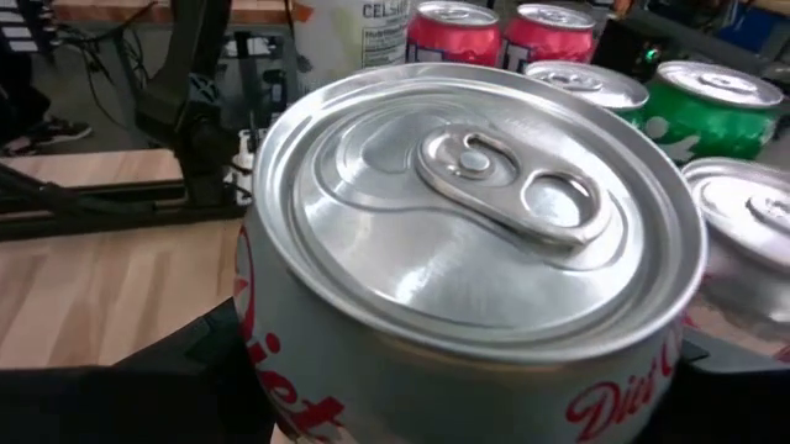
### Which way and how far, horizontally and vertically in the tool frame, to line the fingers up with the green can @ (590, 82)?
To center the green can @ (590, 82) on the tool axis, the gripper moves 8 centimetres to the right and 5 centimetres up.

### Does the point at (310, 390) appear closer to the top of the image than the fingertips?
No.

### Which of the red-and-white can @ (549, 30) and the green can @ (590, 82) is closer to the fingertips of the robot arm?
The hand is nearer to either the red-and-white can @ (549, 30) or the green can @ (590, 82), and that one is the green can.

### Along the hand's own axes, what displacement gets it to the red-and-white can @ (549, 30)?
The hand-frame displacement from the fingertips to the red-and-white can @ (549, 30) is 9 centimetres to the right, 8 centimetres up and 19 centimetres forward.

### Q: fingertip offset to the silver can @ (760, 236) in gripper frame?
In the end effector's own frame, reaching the silver can @ (760, 236) takes a move of 9 centimetres to the right, 1 centimetre up and 0 centimetres forward.

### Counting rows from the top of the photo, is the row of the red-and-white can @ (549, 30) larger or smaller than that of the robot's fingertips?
The row number is smaller for the red-and-white can @ (549, 30).

